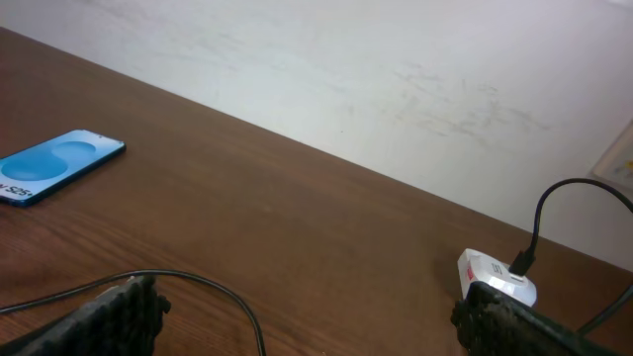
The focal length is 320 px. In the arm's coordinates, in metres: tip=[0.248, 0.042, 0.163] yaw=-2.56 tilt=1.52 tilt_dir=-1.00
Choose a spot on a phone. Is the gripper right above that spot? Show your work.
Phone: at (38, 169)
Where the gripper would land: below the image
Error right in the image ≈ -0.271 m
Error up in the image ≈ 0.241 m
Image right, in the arm's axes = (cos(yaw), sin(yaw)) = (cos(-2.56), sin(-2.56)) = (-0.836, -0.549)
Image up, in the arm's axes = (-sin(yaw), cos(yaw)) = (0.549, -0.836)
Move = error right × image right + error up × image up = -0.271 × (-0.836, -0.549) + 0.241 × (0.549, -0.836) = (0.359, -0.053) m
Target = tip + move = (0.248, 0.042) + (0.359, -0.053) = (0.607, -0.011) m
Distance to move = √(0.359² + (-0.053)²) = 0.363 m
Lined up (within 0.02 m)? 0.363 ≥ 0.02, so no
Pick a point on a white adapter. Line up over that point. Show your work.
White adapter: at (480, 267)
Where the gripper would land: below the image
Error right in the image ≈ 0.221 m
Error up in the image ≈ 0.197 m
Image right, in the arm's axes = (cos(yaw), sin(yaw)) = (cos(-2.56), sin(-2.56)) = (-0.836, -0.549)
Image up, in the arm's axes = (-sin(yaw), cos(yaw)) = (0.549, -0.836)
Move = error right × image right + error up × image up = 0.221 × (-0.836, -0.549) + 0.197 × (0.549, -0.836) = (-0.077, -0.286) m
Target = tip + move = (0.248, 0.042) + (-0.077, -0.286) = (0.171, -0.244) m
Distance to move = √((-0.077)² + (-0.286)²) = 0.296 m
Lined up already (within 0.02 m)? 0.296 ≥ 0.02, so no
